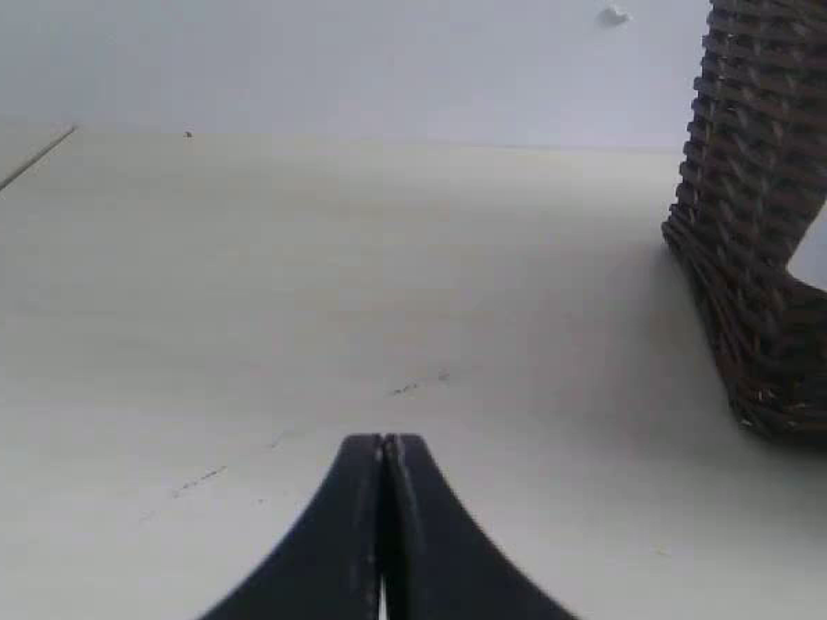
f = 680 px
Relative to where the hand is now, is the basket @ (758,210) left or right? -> right
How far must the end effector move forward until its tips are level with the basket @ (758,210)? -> 31.0 cm
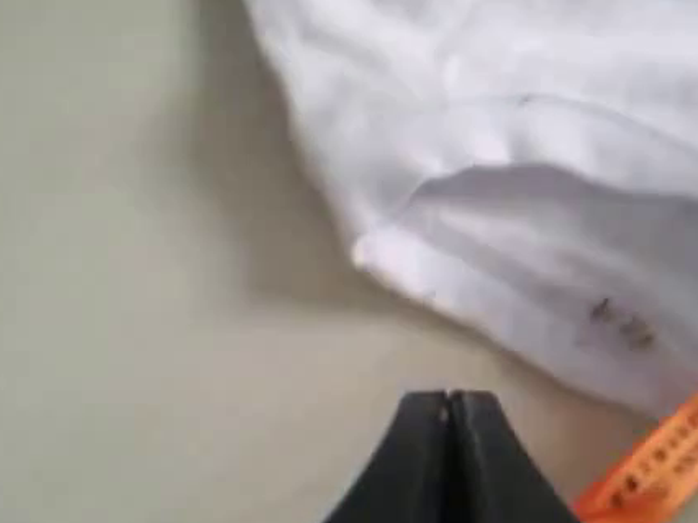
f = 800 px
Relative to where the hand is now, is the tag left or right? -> right
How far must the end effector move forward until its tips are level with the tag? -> 3.7 cm
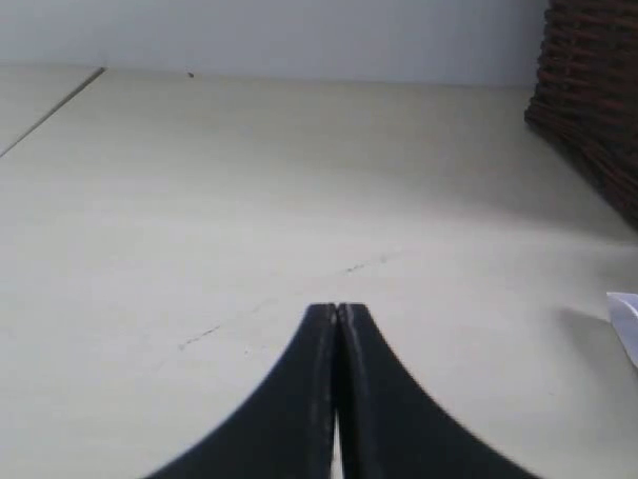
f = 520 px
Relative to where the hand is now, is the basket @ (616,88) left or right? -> right
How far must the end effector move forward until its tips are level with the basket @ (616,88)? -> 33.0 cm
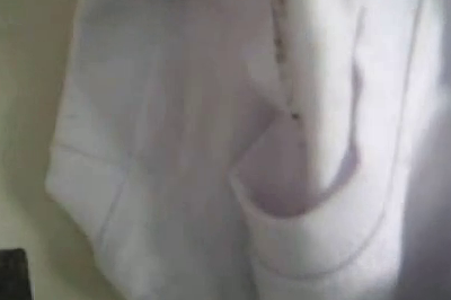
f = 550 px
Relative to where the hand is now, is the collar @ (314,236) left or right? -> right
